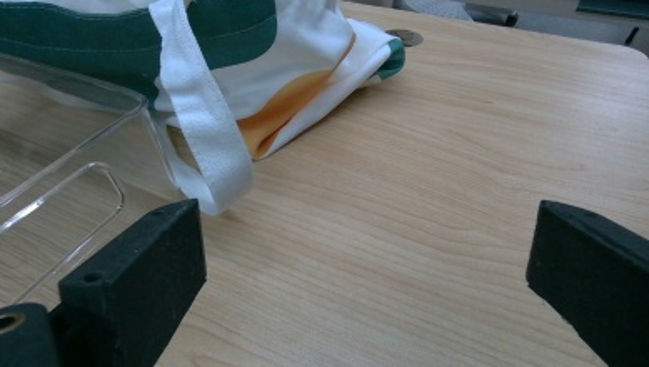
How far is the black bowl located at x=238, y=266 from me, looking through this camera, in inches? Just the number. Not found
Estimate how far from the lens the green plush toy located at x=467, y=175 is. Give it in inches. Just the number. Not in view
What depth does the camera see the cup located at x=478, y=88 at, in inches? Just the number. No cup visible
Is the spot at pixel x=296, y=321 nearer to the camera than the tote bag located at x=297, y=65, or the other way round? spot at pixel x=296, y=321
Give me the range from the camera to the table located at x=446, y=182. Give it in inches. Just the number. 9.6
